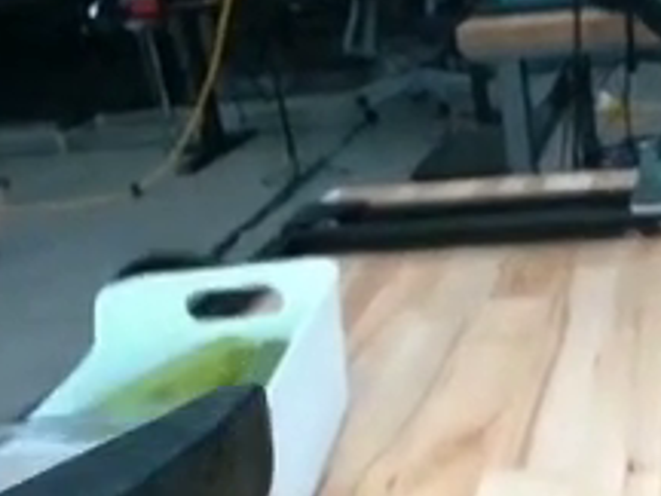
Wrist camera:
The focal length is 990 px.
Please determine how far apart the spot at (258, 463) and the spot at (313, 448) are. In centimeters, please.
40
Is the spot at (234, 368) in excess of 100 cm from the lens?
Nope.
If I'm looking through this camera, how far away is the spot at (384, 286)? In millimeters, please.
761
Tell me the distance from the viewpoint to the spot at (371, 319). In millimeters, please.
701
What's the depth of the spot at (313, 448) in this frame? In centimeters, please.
50
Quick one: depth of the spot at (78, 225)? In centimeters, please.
445
